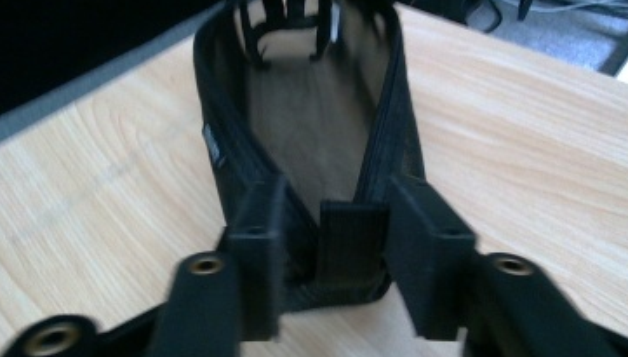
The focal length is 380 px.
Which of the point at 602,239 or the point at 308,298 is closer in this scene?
the point at 308,298

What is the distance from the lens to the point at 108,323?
16.2cm

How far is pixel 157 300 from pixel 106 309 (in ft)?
0.075

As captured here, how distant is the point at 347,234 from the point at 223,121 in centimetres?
6.8

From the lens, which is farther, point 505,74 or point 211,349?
point 505,74

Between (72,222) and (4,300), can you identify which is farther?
(72,222)

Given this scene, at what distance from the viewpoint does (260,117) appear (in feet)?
0.810

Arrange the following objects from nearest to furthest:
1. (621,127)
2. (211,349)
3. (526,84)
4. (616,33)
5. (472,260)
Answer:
(211,349)
(472,260)
(621,127)
(526,84)
(616,33)

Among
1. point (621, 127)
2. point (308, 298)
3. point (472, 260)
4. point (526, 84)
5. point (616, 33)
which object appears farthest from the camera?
point (616, 33)

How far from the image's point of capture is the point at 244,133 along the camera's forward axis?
0.127m

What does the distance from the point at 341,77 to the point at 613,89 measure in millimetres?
188

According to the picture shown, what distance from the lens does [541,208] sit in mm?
205

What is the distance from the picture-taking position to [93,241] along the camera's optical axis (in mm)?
188

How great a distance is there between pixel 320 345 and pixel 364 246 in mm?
83

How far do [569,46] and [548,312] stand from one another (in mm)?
1668

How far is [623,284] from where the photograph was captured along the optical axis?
0.584 feet

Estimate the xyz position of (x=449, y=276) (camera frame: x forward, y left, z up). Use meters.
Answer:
(0.075, -0.027, -0.019)

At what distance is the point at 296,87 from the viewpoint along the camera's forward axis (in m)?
0.265

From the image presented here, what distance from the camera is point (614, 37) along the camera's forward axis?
143.4cm

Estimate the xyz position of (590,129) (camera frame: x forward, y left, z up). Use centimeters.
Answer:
(24.5, -17.4, 3.1)

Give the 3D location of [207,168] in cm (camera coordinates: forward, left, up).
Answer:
(22.2, 6.3, 0.6)

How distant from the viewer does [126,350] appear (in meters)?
0.061

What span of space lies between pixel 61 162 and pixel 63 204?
0.035 meters
